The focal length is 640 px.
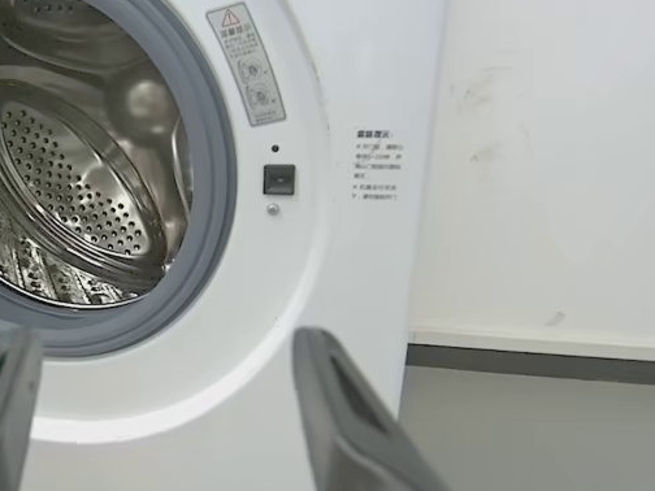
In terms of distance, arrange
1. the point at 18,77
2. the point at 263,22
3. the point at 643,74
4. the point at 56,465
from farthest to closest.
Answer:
the point at 643,74 > the point at 18,77 > the point at 56,465 > the point at 263,22

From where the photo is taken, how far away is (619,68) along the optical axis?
1018 millimetres

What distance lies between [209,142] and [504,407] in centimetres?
78.8

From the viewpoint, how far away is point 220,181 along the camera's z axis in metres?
0.477

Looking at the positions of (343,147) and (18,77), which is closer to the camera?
(343,147)

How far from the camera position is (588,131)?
1.048 metres

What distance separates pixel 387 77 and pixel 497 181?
2.217ft

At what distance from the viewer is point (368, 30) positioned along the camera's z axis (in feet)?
1.383

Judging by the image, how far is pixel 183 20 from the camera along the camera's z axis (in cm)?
44.2

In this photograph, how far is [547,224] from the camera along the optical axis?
3.591 ft

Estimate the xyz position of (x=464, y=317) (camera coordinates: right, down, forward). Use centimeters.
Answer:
(21.7, 12.1, 115.2)

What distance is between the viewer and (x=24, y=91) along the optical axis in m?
0.832

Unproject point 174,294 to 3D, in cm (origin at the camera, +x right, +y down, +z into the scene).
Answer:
(-12.2, 3.8, 51.0)

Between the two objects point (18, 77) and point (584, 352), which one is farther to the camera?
point (584, 352)

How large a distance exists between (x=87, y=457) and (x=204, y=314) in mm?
189

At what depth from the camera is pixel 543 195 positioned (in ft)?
3.544

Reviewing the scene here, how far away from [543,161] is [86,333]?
2.506ft

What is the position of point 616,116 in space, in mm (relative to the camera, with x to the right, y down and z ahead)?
(387, -176, 1040)

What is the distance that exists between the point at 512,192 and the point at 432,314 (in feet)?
0.749

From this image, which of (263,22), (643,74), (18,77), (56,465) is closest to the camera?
(263,22)

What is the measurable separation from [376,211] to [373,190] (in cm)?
1.5

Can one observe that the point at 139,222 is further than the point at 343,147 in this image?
Yes

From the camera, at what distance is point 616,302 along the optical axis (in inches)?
44.66
